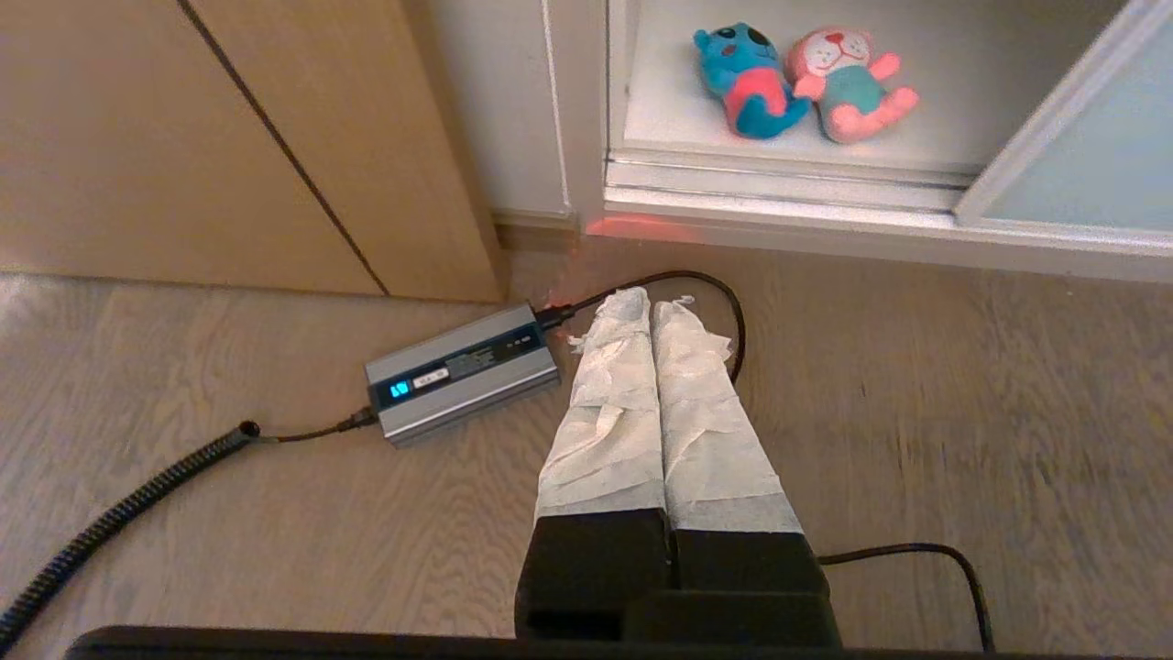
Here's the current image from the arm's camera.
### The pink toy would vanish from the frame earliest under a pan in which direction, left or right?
left

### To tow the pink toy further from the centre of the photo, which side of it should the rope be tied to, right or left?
right

